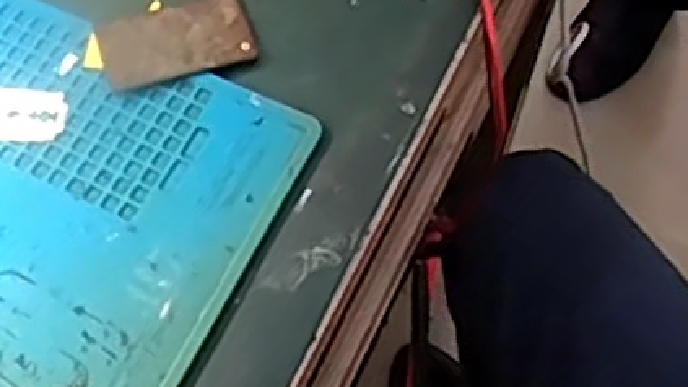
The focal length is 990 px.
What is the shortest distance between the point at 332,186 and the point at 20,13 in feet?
0.511

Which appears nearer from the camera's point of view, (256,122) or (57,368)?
(57,368)

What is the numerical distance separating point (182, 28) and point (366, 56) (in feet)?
0.251

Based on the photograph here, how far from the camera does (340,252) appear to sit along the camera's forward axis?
365mm

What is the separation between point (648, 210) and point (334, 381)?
2.778 feet

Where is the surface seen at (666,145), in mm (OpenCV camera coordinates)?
(400, -60, 1239)

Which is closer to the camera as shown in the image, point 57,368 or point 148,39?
point 57,368

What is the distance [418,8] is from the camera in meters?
0.411

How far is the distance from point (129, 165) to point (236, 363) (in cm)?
9.0

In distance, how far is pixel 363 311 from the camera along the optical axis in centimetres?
51.4

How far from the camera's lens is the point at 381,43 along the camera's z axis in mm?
407

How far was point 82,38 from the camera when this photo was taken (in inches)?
15.93

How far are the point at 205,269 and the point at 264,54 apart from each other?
0.096 metres

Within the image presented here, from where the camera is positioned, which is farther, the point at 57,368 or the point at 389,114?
the point at 389,114

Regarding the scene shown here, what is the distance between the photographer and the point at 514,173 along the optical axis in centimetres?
71.6

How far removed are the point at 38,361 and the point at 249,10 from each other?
16.6 centimetres

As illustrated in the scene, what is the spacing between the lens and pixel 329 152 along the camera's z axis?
15.02 inches

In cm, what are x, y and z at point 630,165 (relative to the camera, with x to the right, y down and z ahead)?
(36.0, -3.6, 125.3)

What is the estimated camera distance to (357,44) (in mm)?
407

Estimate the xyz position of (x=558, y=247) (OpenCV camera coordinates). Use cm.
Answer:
(15.4, 3.9, 71.4)

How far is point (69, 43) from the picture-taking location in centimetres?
40.5
